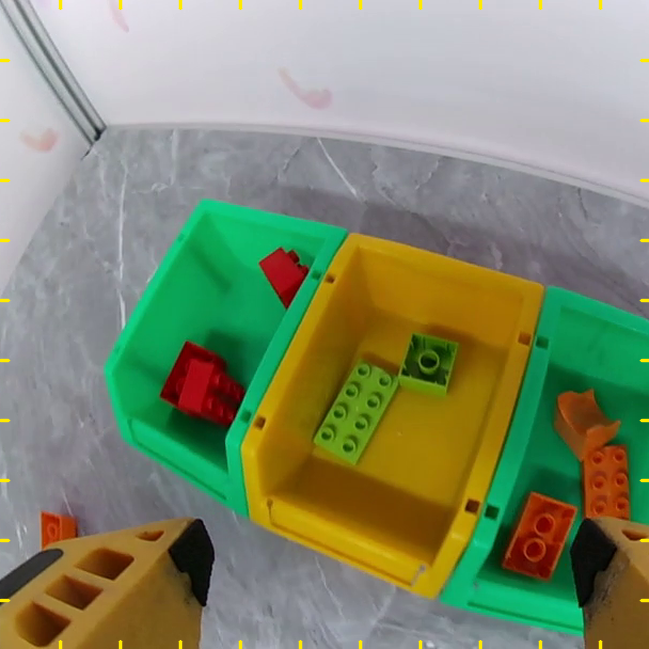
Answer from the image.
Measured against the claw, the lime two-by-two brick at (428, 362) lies right.
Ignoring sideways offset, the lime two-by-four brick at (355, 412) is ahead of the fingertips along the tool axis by 17.1 cm.
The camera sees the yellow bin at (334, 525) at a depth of 22.7 cm.
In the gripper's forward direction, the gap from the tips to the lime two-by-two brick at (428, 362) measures 19.2 cm.
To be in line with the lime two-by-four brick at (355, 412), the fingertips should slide 2.2 cm to the left.
